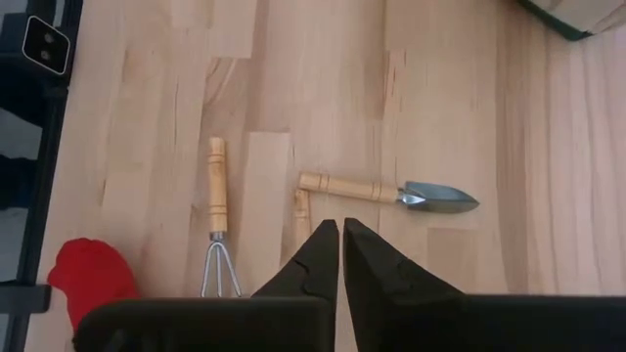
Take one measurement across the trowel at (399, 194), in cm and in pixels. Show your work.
Real size ≈ 16.9 cm
Edge pixels: (300, 184), (479, 202)
Size in the image = √((479 − 300)² + (202 − 184)²) = 180 px
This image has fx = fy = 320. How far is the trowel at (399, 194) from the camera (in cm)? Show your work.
Depth = focal length × real size / size in the image = 320 × 16.9 / 180 = 30.0 cm
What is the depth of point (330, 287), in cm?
6.2
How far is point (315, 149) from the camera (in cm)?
31.4
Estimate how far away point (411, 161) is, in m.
0.31
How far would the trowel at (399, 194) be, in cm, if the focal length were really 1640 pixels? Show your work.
Depth = focal length × real size / size in the image = 1640 × 16.9 / 180 = 154.0 cm
